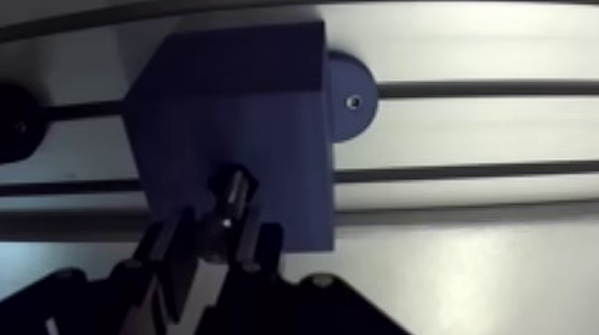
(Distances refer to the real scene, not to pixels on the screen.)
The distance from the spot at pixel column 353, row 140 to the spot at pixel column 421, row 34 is seven centimetres.
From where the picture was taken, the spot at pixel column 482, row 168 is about twenty-nine centimetres away.
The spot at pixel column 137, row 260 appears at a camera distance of fourteen centimetres.
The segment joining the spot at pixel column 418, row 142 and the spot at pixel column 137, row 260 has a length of seventeen centimetres.
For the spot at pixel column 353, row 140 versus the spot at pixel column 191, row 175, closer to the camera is the spot at pixel column 191, row 175.
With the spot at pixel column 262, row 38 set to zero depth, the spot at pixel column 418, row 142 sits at five centimetres.
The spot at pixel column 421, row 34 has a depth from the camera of twenty-four centimetres.
